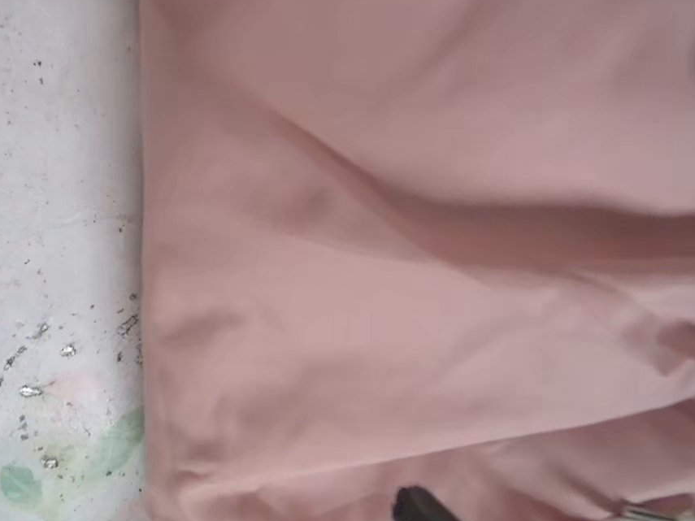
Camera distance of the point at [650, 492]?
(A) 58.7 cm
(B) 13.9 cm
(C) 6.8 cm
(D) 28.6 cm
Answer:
D
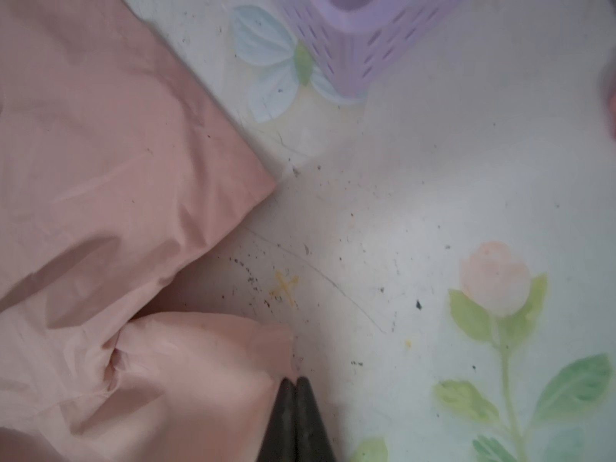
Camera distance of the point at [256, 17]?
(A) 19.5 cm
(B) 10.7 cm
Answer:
A
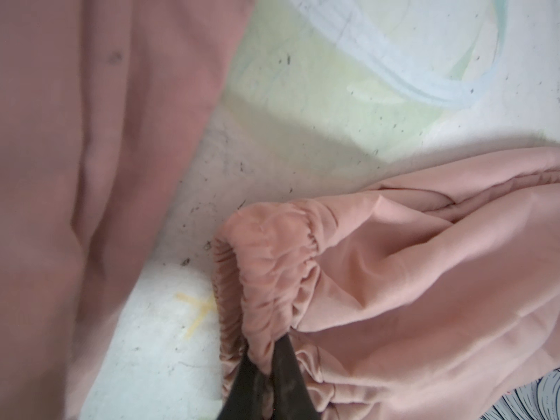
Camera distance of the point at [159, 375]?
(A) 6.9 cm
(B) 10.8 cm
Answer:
B
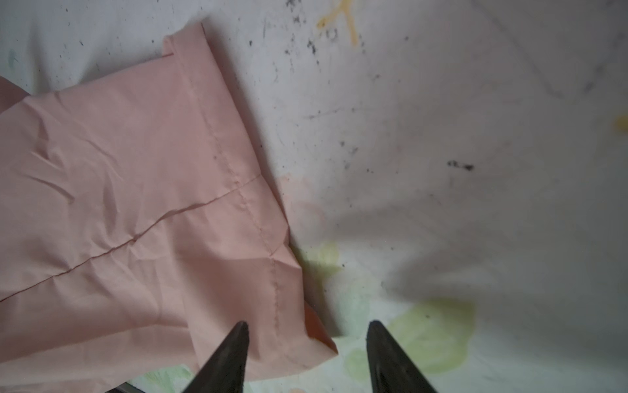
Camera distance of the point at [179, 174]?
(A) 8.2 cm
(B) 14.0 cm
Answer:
B
